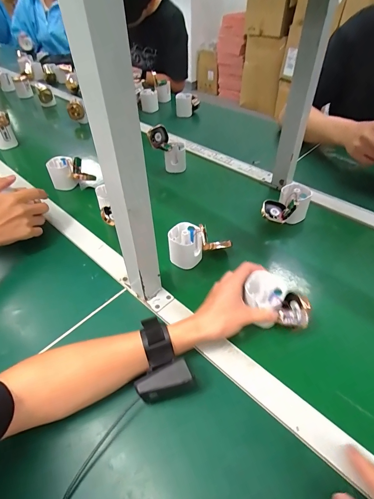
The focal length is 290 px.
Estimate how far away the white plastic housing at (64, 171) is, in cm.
73.0
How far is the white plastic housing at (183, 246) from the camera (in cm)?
53.2
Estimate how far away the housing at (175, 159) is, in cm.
75.9
